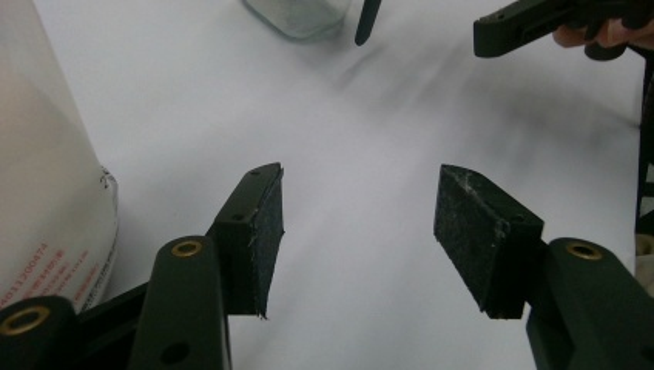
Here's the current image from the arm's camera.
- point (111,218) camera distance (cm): 11.9
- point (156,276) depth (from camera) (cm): 6.3
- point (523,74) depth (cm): 30.6
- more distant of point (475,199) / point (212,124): point (212,124)
